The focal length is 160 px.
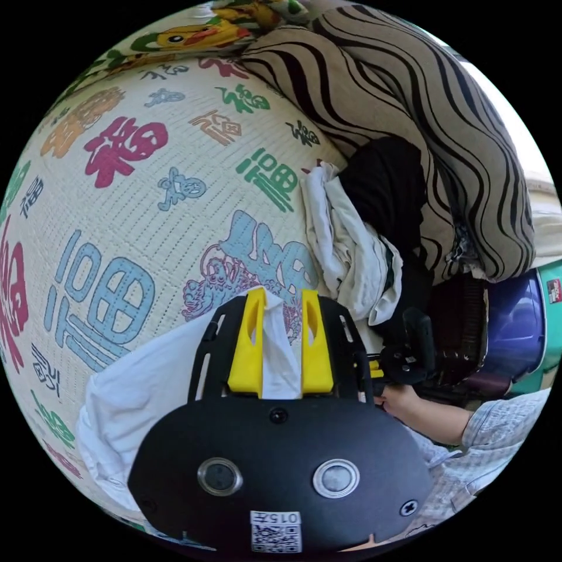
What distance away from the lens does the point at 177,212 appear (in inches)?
5.96

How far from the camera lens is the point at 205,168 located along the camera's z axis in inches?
6.64

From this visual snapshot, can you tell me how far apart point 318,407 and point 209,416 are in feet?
0.13

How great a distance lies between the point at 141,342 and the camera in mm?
123

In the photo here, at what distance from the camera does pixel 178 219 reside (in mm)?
152

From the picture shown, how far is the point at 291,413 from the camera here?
0.05 meters

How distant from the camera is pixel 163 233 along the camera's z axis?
14.3 centimetres

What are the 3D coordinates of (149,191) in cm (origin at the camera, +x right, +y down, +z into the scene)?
(-15.5, -11.1, 13.1)

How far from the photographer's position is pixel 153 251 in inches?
5.40

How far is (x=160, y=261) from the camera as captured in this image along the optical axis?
0.464 feet

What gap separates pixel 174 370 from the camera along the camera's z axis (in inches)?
5.45

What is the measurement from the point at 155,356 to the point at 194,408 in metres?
0.13

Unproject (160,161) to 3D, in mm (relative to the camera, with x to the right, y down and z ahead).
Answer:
(-156, -159, 134)

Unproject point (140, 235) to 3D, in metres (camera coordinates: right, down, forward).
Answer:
(-0.151, -0.055, 0.128)
